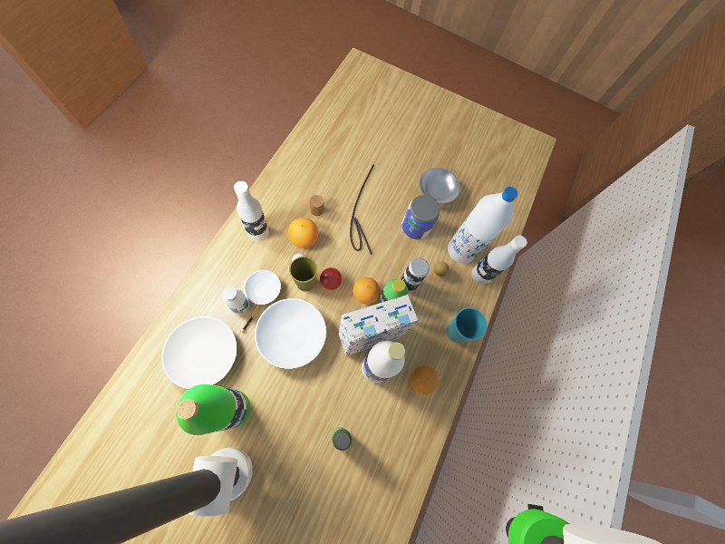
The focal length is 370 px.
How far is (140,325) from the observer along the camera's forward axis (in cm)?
169.6

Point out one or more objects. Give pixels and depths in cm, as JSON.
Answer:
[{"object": "cylinder", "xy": [316, 205], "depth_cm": 104.1}, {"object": "bottle", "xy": [236, 301], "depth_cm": 88.1}, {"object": "jar", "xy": [420, 217], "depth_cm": 98.8}]

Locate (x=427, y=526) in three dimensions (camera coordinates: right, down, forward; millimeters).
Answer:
(258, 1011, 1464)

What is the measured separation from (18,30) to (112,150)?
581mm

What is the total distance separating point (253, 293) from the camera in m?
0.984

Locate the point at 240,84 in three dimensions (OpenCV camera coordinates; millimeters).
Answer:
(-740, -1137, 2235)

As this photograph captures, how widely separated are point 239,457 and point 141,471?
0.223m

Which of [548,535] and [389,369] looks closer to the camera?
[548,535]

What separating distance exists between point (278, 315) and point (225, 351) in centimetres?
15.6

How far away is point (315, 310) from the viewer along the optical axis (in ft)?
3.102

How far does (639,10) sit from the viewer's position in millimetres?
1971

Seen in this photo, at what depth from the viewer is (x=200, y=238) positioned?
6.135 ft

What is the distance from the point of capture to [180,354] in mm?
912

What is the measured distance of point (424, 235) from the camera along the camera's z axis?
106.8cm

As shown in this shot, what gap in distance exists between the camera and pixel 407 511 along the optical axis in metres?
0.848

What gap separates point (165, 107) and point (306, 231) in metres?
1.730

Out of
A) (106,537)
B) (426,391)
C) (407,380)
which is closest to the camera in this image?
(106,537)

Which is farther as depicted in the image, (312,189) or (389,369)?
(312,189)
